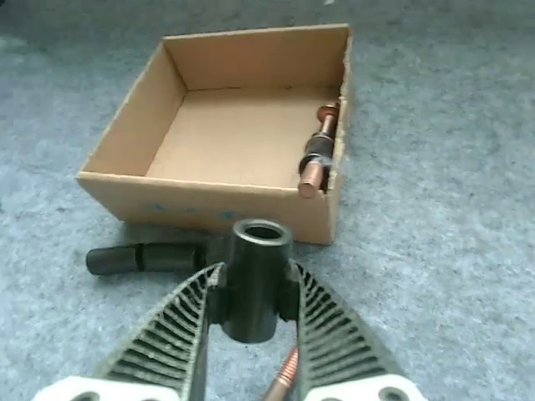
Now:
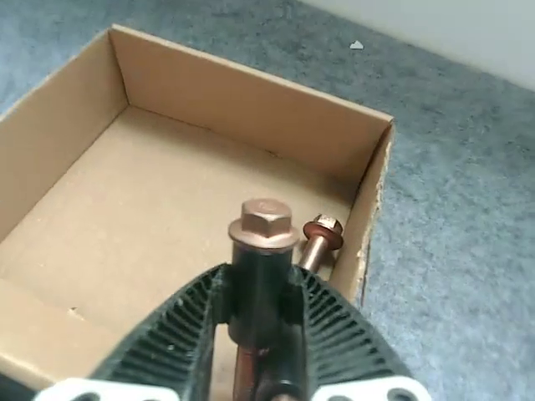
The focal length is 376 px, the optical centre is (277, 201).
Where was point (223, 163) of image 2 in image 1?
[256, 104]
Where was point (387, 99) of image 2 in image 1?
[360, 28]
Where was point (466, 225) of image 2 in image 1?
[433, 83]
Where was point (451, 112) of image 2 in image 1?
[412, 18]
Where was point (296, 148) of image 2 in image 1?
[299, 75]
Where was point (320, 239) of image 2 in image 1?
[329, 117]
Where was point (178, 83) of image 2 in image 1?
[212, 61]
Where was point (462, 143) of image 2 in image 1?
[423, 34]
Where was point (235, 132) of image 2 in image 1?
[257, 81]
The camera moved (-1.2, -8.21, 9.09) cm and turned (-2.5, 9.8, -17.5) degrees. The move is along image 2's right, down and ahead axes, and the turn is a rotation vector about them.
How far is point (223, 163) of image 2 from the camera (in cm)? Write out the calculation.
Same point in image 1: (256, 104)
Lens distortion: small
Without the rotation = (256, 104) rotated by (2.5, -9.8, 17.5) degrees = (225, 73)
Disparity in y = 73 - 163 = -90 px
Pixels from centre = 73 - 201 = -128 px
Depth = (focal length · move down - pixels from centre · move ahead) / disparity = (376 · (-8.21) - (-128) · 9.09) / (-90) = (-3086.96 - (-1163.52)) / (-90) = -1923.44 / (-90) = 21.4 cm
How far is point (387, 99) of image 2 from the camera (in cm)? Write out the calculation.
Same point in image 1: (360, 28)
Lens distortion: small
Without the rotation = (360, 28) rotated by (2.5, -9.8, 17.5) degrees = (346, 37)
Disparity in y = 37 - 99 = -62 px
Pixels from centre = 37 - 201 = -164 px
Depth = (focal length · move down - pixels from centre · move ahead) / disparity = (376 · (-8.21) - (-164) · 9.09) / (-62) = (-3086.96 - (-1490.76)) / (-62) = -1596.2 / (-62) = 25.7 cm
